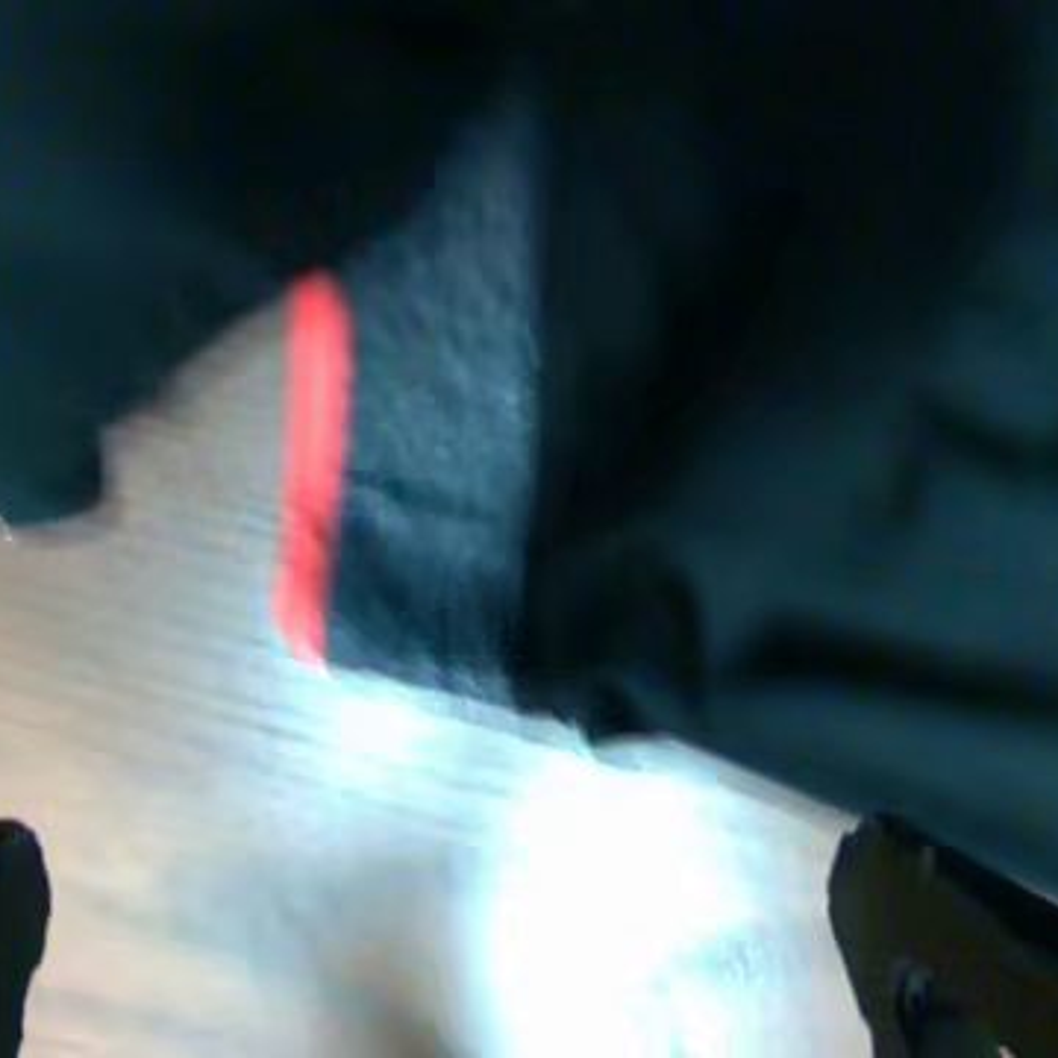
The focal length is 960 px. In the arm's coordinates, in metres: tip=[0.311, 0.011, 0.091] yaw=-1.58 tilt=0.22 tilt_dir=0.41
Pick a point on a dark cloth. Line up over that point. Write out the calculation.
Dark cloth: pixel (936, 307)
Where the gripper would land: (480, 581)
Error right in the picture ≈ 0.077 m
Error up in the picture ≈ 0.054 m
Picture right, in the arm's axes = (cos(yaw), sin(yaw)) = (cos(-1.58), sin(-1.58)) = (-0.009, -1.000)
Picture up, in the arm's axes = (-sin(yaw), cos(yaw)) = (1.000, -0.009)
Move = error right * picture right + error up * picture up = 0.077 * (-0.009, -1.000) + 0.054 * (1.000, -0.009) = (0.053, -0.077) m
Goal = tip + move = (0.311, 0.011) + (0.053, -0.077) = (0.364, -0.066) m
Distance to move = sqrt(0.053^2 + (-0.077)^2) = 0.093 m
Lined up before moving (within 0.02 m)? 0.093 >= 0.02, so no
